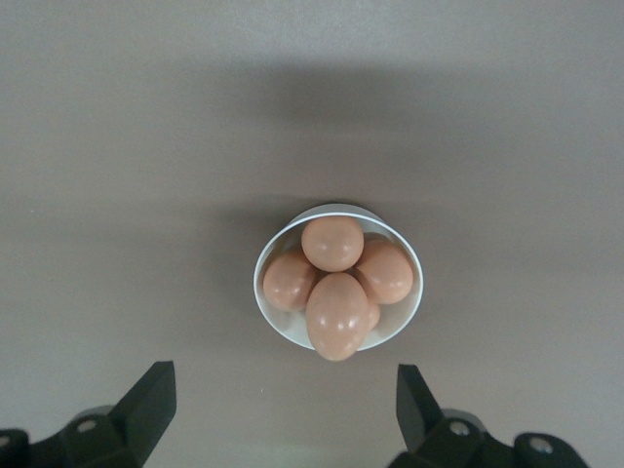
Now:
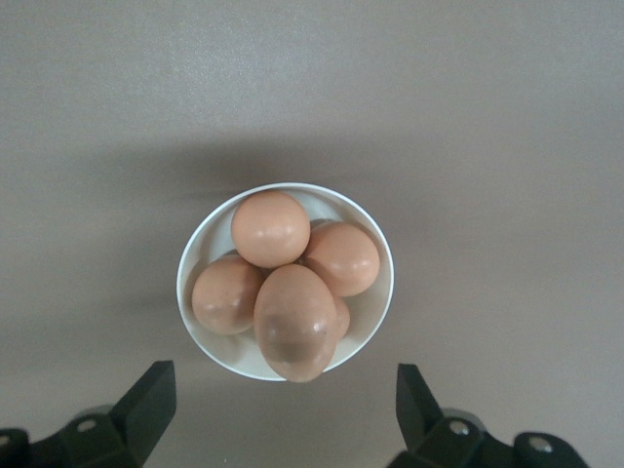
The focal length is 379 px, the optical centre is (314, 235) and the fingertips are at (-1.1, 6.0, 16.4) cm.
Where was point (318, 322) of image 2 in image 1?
[353, 320]
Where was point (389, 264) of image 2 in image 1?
[420, 284]
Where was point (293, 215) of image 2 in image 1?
[352, 237]
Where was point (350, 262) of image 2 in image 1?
[388, 281]
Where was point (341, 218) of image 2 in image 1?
[392, 239]
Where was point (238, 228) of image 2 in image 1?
[307, 239]
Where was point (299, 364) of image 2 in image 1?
[332, 347]
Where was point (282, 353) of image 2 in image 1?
[321, 337]
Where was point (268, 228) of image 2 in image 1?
[331, 244]
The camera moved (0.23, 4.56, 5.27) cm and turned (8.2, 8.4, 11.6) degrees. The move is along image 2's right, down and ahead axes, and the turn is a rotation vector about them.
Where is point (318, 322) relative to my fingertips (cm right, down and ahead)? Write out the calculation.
Same point in image 1: (353, 320)
Lens distortion: small
With the camera's turn undone = (353, 320) rotated by (-8.2, -8.4, -11.6) degrees = (321, 374)
Disparity in y = 374 - 322 = 52 px
Pixels from centre = 374 - 235 = 139 px
Depth = (focal length * move down - pixels from centre * move ahead) / disparity = (379 * 4.56 - 139 * 5.27) / 52 = (1728.24 - 732.53) / 52 = 995.71 / 52 = 19.1 cm
Right of the camera = (x - centre x) * depth / focal length = (318 - 314) * 19.1 / 379 = 0.2 cm
Down from the camera = (y - centre y) * depth / focal length = (322 - 235) * 19.1 / 379 = 4.4 cm
From the fingertips = (right, down, depth) - fingertips = (0.2, 4.4, 19.1) - (-1.1, 6.0, 16.4) = (1.3, -1.6, 2.7) cm
Is that point where the fingertips would close? no
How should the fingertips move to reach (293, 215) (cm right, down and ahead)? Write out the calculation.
Same point in image 1: (352, 237)
Lens distortion: small
With the camera's turn undone = (352, 237) rotated by (-8.2, -8.4, -11.6) degrees = (302, 289)
Disparity in y = 289 - 215 = 74 px
Pixels from centre = 289 - 235 = 54 px
Depth = (focal length * move down - pixels from centre * move ahead) / disparity = (379 * 4.56 - 54 * 5.27) / 74 = (1728.24 - 284.58) / 74 = 1443.66 / 74 = 19.5 cm
Right of the camera = (x - centre x) * depth / focal length = (293 - 314) * 19.5 / 379 = -1.1 cm
Down from the camera = (y - centre y) * depth / focal length = (215 - 235) * 19.5 / 379 = -1.0 cm
From the fingertips = (right, down, depth) - fingertips = (-1.1, -1.0, 19.5) - (-1.1, 6.0, 16.4) = (0.0, -7.0, 3.1) cm
Is that point where the fingertips would close? no
